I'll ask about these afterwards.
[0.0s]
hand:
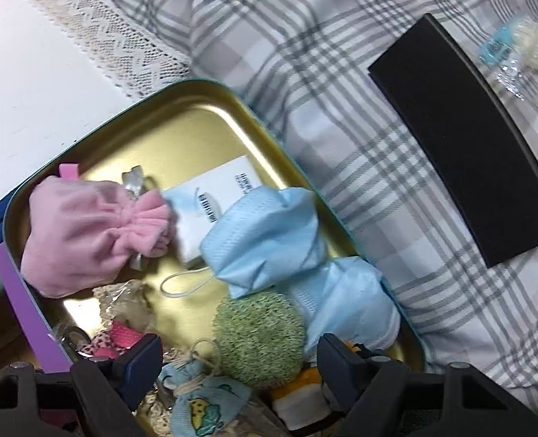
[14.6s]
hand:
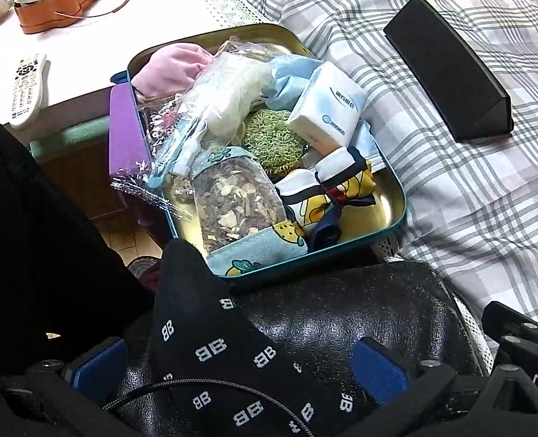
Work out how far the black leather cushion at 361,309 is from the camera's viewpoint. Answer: 24.2cm
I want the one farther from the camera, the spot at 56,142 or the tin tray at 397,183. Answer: The spot at 56,142
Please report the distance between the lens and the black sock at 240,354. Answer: 18.7cm
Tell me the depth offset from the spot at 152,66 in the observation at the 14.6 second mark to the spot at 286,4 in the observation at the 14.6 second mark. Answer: 8.0cm
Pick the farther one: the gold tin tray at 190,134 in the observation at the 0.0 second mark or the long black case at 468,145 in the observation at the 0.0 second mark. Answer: The gold tin tray
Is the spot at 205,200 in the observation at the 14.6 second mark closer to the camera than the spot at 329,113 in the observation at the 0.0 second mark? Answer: Nope
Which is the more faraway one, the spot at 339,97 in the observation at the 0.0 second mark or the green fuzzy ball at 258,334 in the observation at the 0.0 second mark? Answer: The spot at 339,97 in the observation at the 0.0 second mark
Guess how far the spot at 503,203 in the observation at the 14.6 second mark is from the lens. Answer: 26.3cm
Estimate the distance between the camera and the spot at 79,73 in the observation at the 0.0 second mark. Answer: 30.5cm
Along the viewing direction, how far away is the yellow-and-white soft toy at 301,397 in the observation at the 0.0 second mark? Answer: 20.5cm
